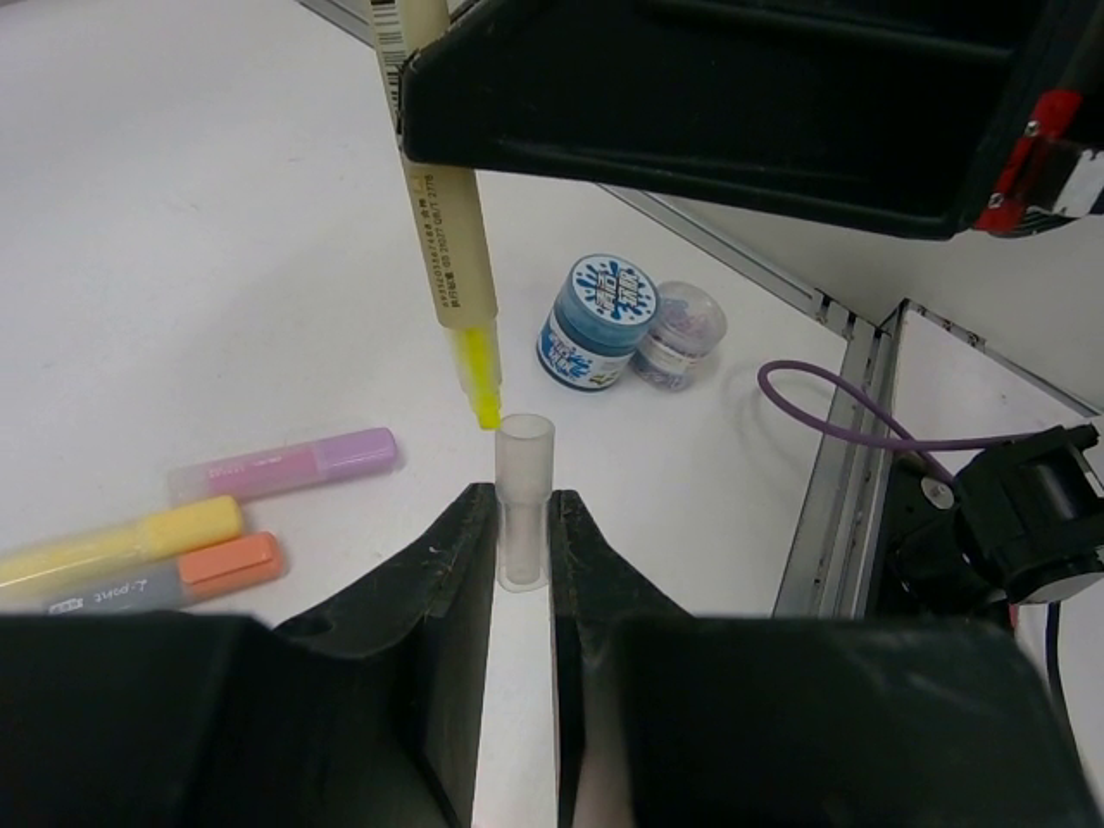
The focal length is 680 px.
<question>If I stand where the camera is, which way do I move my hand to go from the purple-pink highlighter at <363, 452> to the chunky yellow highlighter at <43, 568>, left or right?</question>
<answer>Left.</answer>
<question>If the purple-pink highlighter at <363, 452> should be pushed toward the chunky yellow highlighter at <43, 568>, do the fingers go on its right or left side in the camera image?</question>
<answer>Right.</answer>
